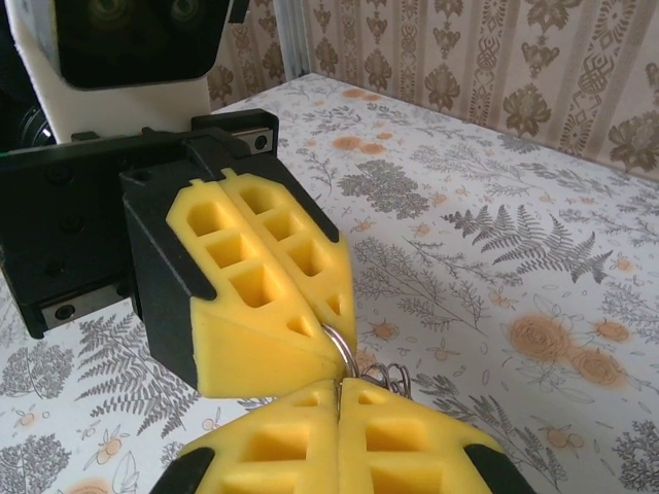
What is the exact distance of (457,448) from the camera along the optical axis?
6.2 cm

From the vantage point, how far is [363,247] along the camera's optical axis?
0.408 metres

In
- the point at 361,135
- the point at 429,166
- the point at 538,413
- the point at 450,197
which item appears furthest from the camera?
the point at 361,135

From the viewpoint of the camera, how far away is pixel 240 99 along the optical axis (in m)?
0.826

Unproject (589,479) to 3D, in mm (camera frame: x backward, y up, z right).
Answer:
(-237, -139, 153)

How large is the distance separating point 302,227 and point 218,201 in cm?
2.5

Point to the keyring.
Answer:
[344,352]

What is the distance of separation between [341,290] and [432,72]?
615 millimetres

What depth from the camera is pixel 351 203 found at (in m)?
0.466

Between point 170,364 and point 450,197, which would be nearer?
point 170,364

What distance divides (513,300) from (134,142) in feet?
1.039

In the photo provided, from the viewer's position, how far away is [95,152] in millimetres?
109

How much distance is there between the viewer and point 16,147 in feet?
0.524

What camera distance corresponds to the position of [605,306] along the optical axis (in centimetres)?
32.5

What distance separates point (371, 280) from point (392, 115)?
0.350 m

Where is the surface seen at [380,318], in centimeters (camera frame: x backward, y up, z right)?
(-34.0, -6.1, 4.1)

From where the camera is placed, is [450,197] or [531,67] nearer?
[450,197]

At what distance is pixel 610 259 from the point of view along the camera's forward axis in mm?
362
